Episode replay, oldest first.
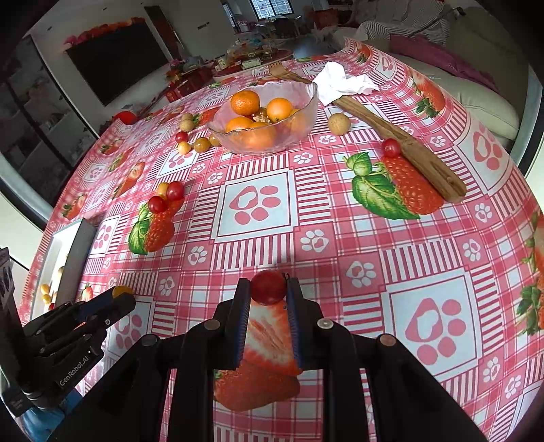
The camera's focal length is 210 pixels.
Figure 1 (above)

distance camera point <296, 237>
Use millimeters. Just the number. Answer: 152
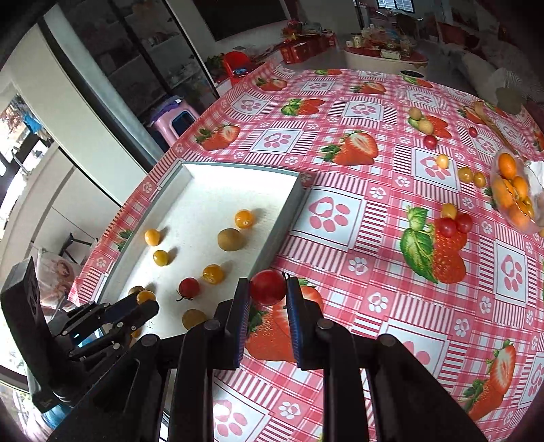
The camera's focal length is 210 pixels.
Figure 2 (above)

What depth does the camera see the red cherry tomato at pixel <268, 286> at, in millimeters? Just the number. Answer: 112
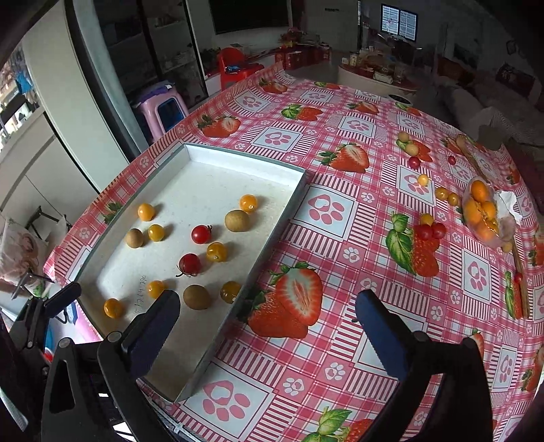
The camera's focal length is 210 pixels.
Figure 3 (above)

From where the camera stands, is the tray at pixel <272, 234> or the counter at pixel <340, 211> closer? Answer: tray
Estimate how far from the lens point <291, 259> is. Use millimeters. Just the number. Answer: 223
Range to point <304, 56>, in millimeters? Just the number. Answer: 2310
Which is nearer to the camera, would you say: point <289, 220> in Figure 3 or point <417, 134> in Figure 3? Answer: point <289, 220> in Figure 3
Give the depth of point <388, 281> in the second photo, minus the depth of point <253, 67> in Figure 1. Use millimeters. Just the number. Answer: -1049
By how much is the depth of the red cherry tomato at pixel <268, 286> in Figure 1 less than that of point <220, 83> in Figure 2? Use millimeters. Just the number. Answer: 1535
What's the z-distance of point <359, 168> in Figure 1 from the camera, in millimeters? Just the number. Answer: 168
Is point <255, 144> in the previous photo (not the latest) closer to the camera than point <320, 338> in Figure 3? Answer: No.
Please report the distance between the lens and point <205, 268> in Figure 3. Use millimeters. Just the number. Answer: 221
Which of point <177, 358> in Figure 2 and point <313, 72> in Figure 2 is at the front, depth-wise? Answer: point <177, 358> in Figure 2
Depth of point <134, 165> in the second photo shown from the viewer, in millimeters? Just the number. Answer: 1064
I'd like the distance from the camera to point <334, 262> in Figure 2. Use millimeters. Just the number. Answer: 194
